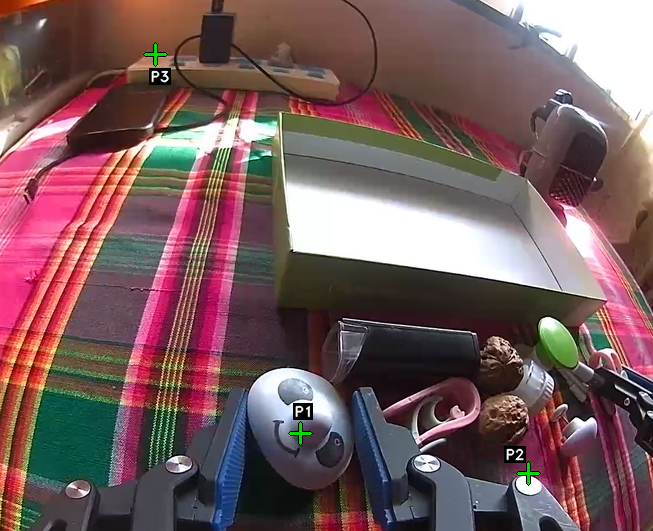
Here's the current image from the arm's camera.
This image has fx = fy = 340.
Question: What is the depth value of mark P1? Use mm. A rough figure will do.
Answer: 99

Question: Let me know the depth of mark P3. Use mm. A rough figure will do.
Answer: 404

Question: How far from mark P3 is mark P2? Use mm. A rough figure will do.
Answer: 619

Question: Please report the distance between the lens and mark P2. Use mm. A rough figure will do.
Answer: 127

